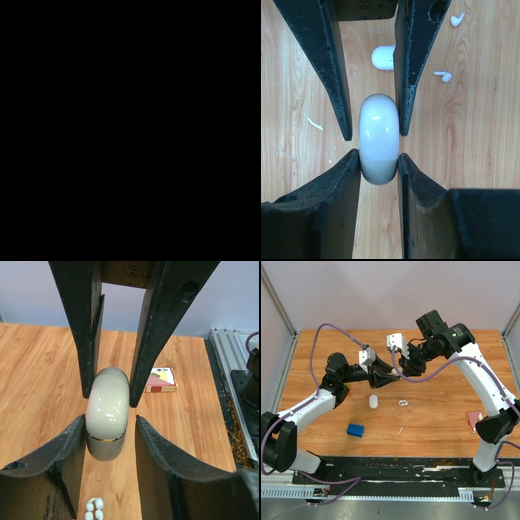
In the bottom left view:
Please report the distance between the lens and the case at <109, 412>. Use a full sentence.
The case at <109, 412> appears at a camera distance of 118 millimeters.

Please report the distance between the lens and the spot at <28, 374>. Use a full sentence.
The spot at <28, 374> appears at a camera distance of 571 millimeters.

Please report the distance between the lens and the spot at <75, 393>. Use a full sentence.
The spot at <75, 393> appears at a camera distance of 537 millimeters.

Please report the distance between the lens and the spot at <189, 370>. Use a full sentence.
The spot at <189, 370> appears at a camera distance of 619 millimeters.

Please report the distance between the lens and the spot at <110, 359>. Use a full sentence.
The spot at <110, 359> appears at a camera distance of 634 millimeters.

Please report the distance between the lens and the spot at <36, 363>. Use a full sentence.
The spot at <36, 363> appears at a camera distance of 602 millimeters.

